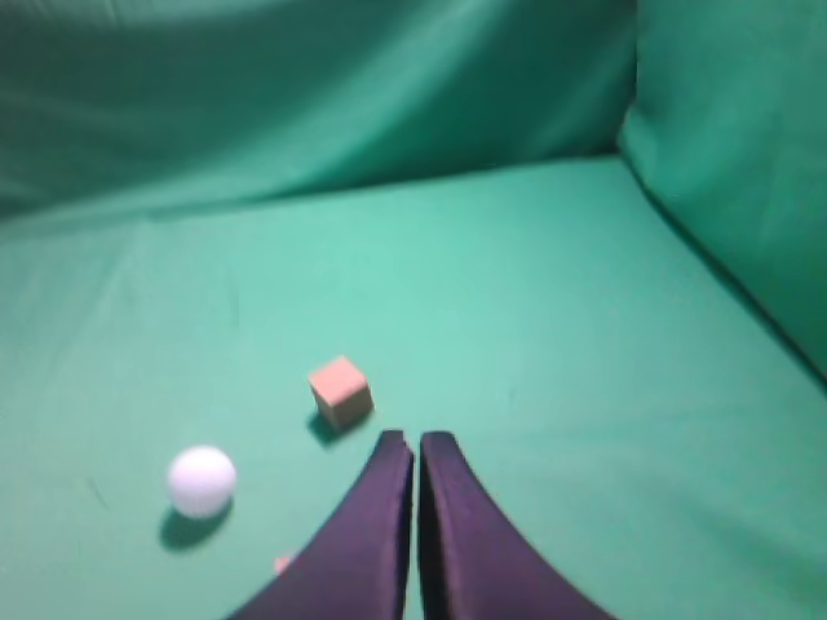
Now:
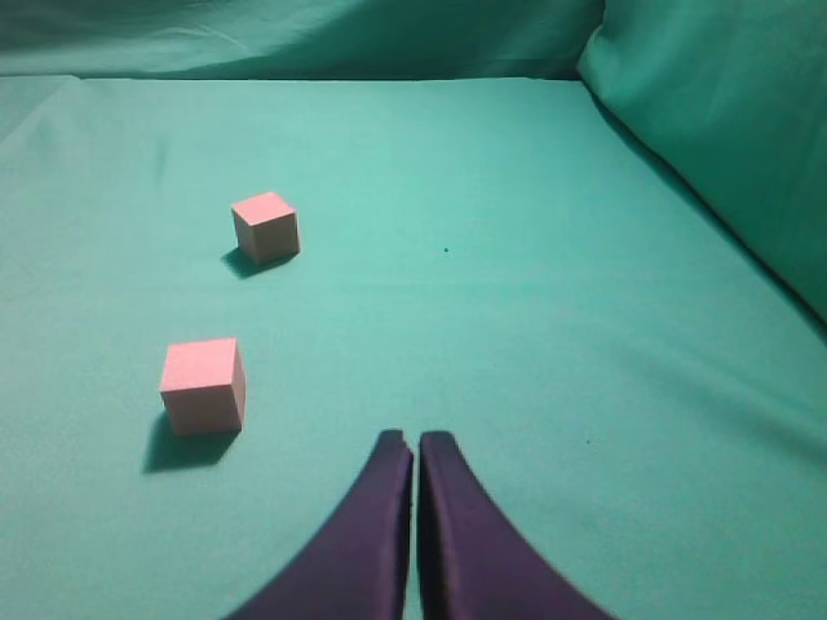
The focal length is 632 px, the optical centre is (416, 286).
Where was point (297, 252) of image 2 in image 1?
[372, 411]
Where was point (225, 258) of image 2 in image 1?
[308, 426]
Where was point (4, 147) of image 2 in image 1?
[94, 311]
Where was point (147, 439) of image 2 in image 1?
out of view
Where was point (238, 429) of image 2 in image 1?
out of view
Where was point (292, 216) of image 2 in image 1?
[365, 386]
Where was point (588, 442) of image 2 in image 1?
out of view
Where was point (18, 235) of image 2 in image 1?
[123, 417]
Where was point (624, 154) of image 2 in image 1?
[675, 250]
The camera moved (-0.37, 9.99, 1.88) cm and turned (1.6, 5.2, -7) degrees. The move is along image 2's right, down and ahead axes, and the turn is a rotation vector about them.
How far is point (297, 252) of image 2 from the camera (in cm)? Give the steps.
Match in image 1: (372, 411)
Lens distortion: small
Corrected for the turn = (372, 411) rotated by (-1.6, -5.2, 7) degrees = (297, 421)
Shift in y = 421 - 252 = 169 px
Pixels from centre = 421 - 286 = 135 px
Depth = (focal length × move down - pixels from centre × move ahead) / shift = (632 × 9.99 - 135 × 1.88) / 169 = (6313.68 - 253.8) / 169 = 6059.88 / 169 = 35.9 cm
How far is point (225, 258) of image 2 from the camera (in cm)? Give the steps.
Match in image 1: (308, 426)
Lens distortion: small
Corrected for the turn = (308, 426) rotated by (-1.6, -5.2, 7) degrees = (229, 430)
Shift in y = 430 - 258 = 172 px
Pixels from centre = 430 - 286 = 144 px
Depth = (focal length × move down - pixels from centre × move ahead) / shift = (632 × 9.99 - 144 × 1.88) / 172 = (6313.68 - 270.72) / 172 = 6042.96 / 172 = 35.1 cm
